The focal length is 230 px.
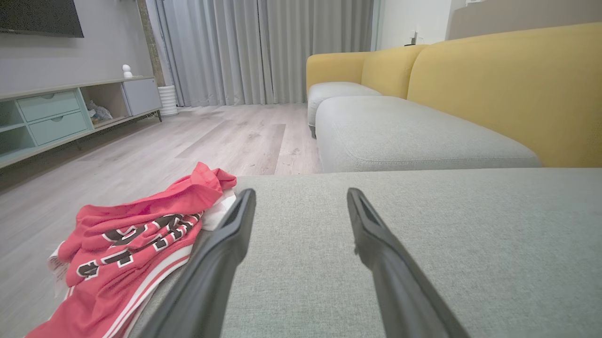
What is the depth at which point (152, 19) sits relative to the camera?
9.940 feet

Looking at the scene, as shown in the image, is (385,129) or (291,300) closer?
(291,300)

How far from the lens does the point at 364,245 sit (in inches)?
3.26

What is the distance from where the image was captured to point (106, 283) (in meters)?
0.20

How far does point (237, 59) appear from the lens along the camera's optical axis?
339.5 cm

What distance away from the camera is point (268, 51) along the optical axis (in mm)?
3357

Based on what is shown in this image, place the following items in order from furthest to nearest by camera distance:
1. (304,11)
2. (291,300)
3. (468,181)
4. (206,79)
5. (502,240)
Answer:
(206,79)
(304,11)
(468,181)
(502,240)
(291,300)

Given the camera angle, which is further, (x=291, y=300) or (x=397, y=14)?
(x=397, y=14)

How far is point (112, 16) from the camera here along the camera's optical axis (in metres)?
2.30

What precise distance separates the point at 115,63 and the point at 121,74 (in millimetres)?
119

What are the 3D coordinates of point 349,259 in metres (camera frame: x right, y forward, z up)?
(0.050, 0.237, -0.085)

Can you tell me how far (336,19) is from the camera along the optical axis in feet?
10.47

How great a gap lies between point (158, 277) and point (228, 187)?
0.548ft

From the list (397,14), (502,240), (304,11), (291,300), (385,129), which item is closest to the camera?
(291,300)

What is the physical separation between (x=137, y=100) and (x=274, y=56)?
1987 millimetres

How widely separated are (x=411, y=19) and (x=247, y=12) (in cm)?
223.5

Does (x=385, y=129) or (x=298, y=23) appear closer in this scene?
(x=385, y=129)

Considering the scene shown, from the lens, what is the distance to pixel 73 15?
1.80 metres

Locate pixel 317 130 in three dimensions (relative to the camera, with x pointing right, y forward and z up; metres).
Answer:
(0.100, 1.383, 0.292)

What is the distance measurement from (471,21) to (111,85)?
2877 mm

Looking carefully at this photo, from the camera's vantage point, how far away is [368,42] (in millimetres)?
3323

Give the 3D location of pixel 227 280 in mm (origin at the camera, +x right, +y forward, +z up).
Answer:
(-23, 71, -32)

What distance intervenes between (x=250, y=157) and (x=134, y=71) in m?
2.24
